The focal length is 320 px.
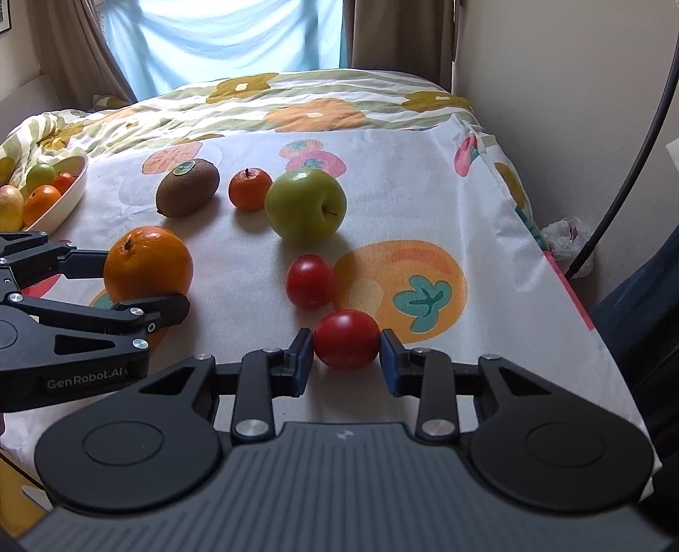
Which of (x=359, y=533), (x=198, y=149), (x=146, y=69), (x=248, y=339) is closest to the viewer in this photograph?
(x=359, y=533)

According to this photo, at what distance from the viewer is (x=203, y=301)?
0.621 feet

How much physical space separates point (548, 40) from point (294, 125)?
74.6 centimetres

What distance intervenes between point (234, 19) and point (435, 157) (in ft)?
4.864

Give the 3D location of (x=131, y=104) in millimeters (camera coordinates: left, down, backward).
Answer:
(1160, -869, -1284)

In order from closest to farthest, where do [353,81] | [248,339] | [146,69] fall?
[248,339] → [353,81] → [146,69]

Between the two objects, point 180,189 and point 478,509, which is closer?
point 478,509

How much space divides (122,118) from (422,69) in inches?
51.66

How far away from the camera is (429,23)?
1.063 metres

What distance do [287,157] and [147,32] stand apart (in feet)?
5.330

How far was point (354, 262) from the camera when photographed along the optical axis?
21.1 centimetres

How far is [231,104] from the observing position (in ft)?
3.034

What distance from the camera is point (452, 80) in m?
1.209

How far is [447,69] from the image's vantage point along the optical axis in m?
1.171

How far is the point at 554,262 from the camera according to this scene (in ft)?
0.445

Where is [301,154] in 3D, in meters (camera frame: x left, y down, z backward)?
(0.044, -0.111, -0.312)

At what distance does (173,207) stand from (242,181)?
0.064 meters

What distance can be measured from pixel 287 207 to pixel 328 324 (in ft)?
0.297

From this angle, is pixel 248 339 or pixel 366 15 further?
pixel 366 15

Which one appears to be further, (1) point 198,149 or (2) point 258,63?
(2) point 258,63

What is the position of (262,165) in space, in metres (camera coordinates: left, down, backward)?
(0.081, -0.097, -0.301)

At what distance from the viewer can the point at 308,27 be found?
47.68 inches

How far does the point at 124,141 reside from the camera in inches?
32.51
